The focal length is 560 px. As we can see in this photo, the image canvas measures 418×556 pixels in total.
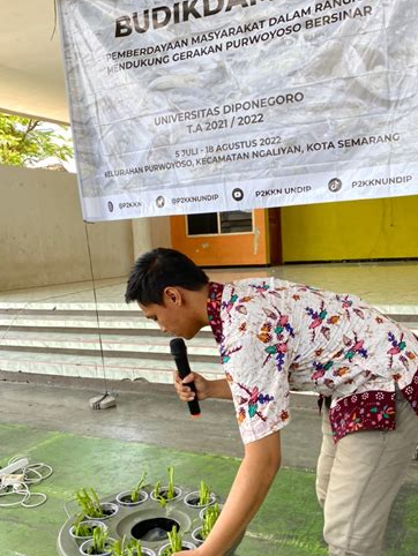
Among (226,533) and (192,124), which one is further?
(192,124)

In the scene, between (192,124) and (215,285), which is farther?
(192,124)

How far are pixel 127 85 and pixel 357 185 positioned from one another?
3.78 feet

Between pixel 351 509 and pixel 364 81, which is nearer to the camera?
pixel 351 509

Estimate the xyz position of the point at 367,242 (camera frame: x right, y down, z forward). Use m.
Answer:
(3.42, -0.76, 11.90)

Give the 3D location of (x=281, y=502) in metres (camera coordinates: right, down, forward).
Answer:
(0.39, 1.22, 3.00)

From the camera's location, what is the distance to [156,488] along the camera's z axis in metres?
1.70

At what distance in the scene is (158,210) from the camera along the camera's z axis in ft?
8.48

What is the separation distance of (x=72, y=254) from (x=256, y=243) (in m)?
3.74

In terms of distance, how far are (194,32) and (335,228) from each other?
1019 centimetres

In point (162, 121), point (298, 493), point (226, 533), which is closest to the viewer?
point (226, 533)

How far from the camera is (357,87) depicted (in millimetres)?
2192

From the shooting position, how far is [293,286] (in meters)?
1.61

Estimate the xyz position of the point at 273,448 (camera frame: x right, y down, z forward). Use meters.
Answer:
(0.16, 0.41, 1.34)

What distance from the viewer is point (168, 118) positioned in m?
2.52

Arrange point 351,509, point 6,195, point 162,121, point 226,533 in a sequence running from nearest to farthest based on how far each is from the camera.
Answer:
point 226,533 → point 351,509 → point 162,121 → point 6,195

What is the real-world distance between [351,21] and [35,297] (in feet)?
21.7

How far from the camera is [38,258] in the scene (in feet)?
33.4

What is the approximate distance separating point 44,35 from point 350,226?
7.62m

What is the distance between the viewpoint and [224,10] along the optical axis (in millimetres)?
2365

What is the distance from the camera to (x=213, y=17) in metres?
2.39

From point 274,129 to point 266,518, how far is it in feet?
6.35

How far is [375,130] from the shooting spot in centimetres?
217
